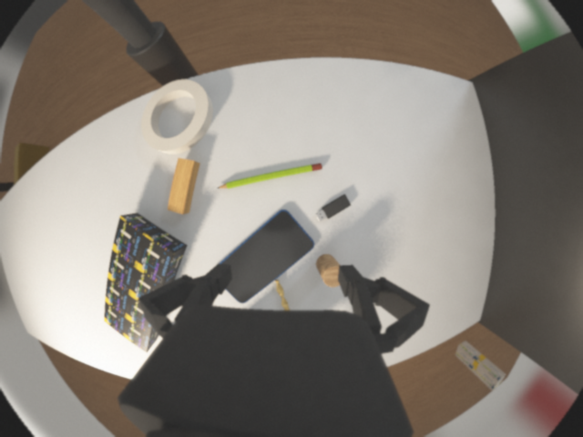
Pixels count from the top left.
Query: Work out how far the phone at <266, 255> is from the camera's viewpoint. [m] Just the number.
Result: 0.284
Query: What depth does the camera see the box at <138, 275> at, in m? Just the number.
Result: 0.239
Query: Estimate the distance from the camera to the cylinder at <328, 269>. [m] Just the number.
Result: 0.244
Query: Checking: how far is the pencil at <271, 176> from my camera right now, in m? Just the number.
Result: 0.272
